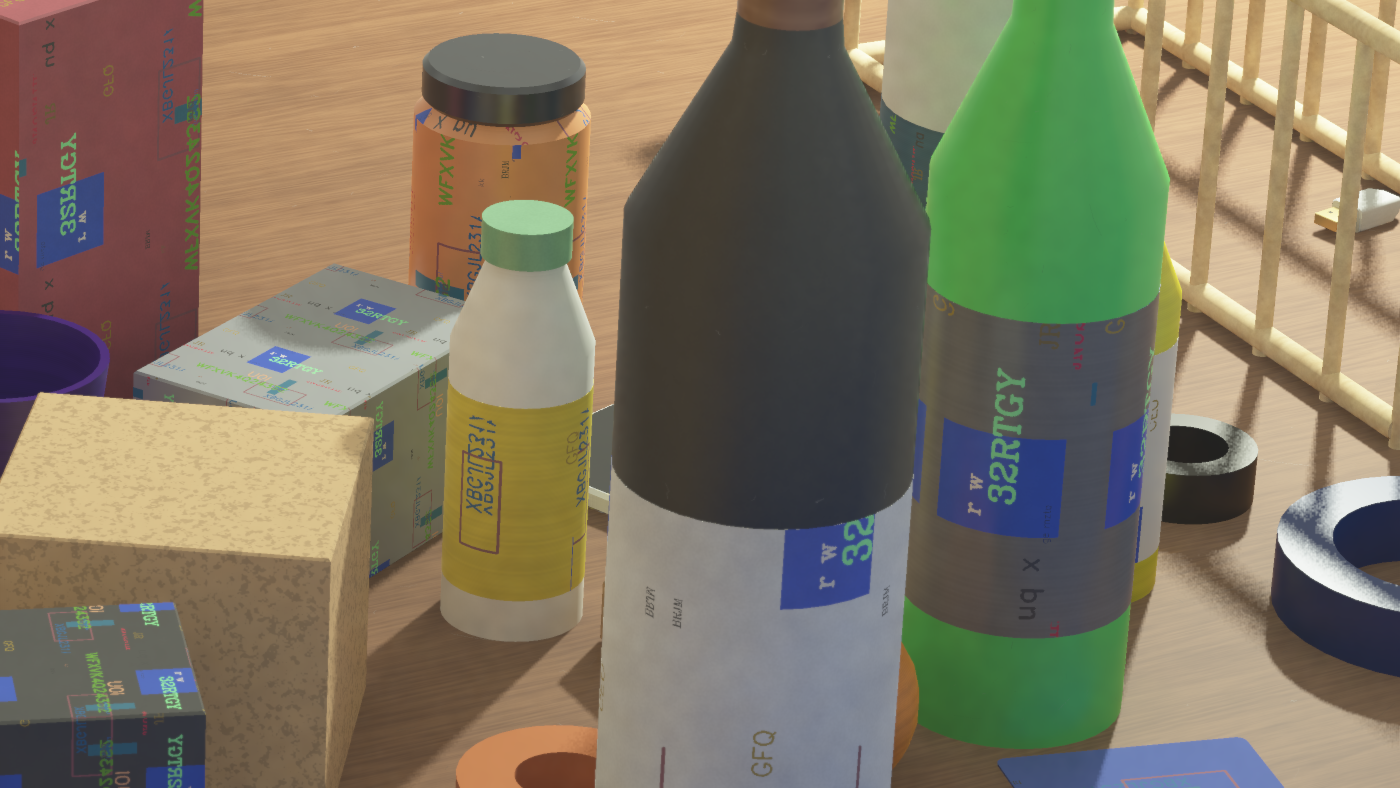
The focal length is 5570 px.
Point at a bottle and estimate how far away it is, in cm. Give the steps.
Position in the image: (518, 434)
Opposite edges: (509, 641), (528, 200)
Size in the image = √((528 − 509)² + (641 − 200)²) = 441 px
True size ≈ 14.8 cm
Distance from the camera = focal length × true size ÷ size in the image = 5570 × 14.8 ÷ 441 = 186.9 cm
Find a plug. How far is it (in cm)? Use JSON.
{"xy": [1368, 212], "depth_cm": 221.9}
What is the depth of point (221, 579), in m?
1.685
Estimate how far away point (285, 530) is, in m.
1.696
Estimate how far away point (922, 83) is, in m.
1.883
